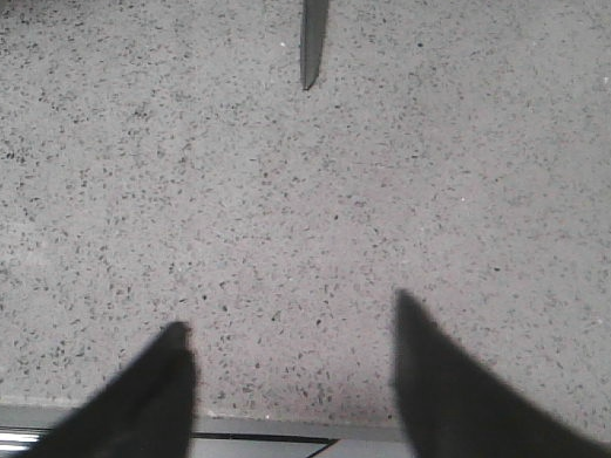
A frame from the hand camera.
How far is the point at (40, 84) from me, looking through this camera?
Roughly 29.0 centimetres.
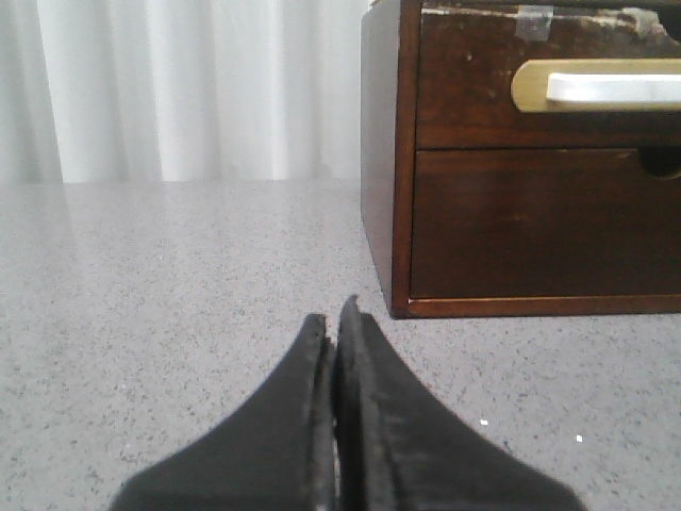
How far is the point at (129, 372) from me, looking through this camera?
Roughly 30.0 centimetres.
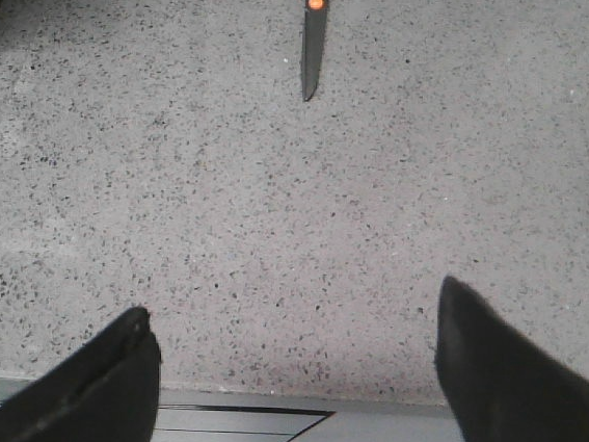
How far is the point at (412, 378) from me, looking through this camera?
Roughly 24.8 centimetres.
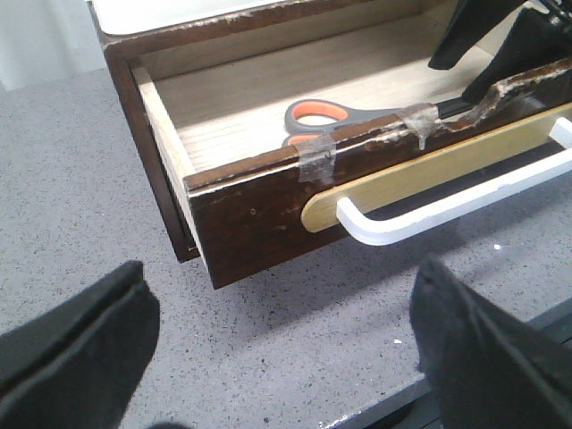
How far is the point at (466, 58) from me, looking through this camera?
Roughly 39.4 centimetres.
